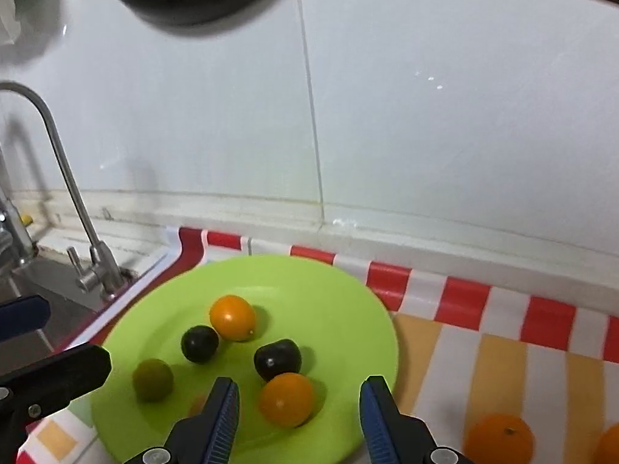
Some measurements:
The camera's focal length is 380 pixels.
how wide would u say the small orange fruit seen at column 231, row 316 is
about 3.4cm
Could you estimate how far the small orange fruit seen at column 231, row 316 is from the camera?
about 26.5cm
Tell me: the lime-green plate or the dark fruit seen at column 278, row 357, which is nearer the camera?
the dark fruit
